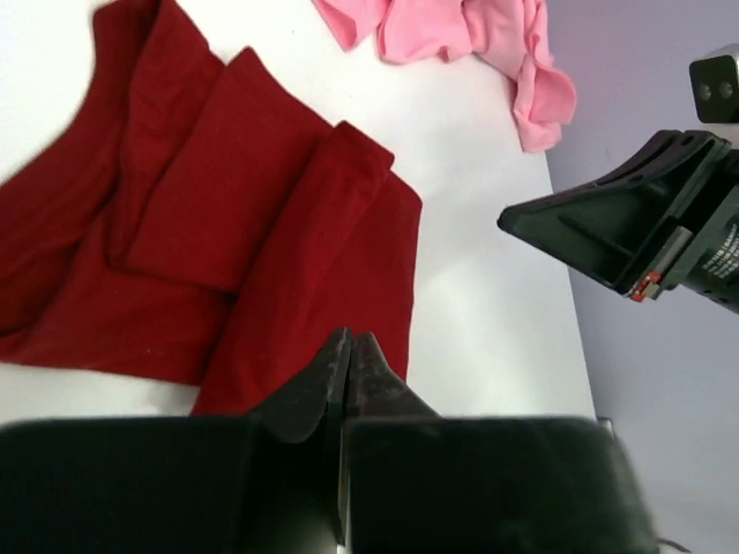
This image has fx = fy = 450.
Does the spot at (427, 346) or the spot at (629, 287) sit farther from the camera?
the spot at (427, 346)
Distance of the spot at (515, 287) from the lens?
59.6 cm
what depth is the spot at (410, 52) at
43.6 cm
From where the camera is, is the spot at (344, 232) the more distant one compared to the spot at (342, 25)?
no
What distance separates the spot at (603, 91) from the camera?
65.1 cm
